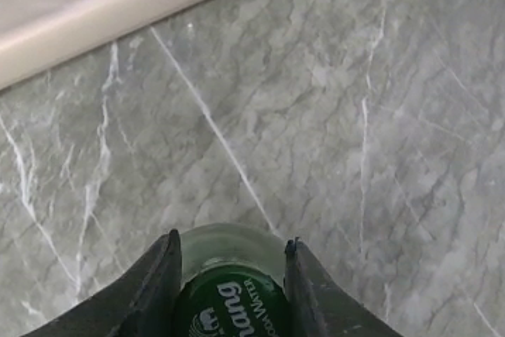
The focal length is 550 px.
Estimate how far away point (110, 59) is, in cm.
30.9
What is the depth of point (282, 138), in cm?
30.9
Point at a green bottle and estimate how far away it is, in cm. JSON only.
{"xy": [232, 309], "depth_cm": 11.8}
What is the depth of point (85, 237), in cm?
28.7
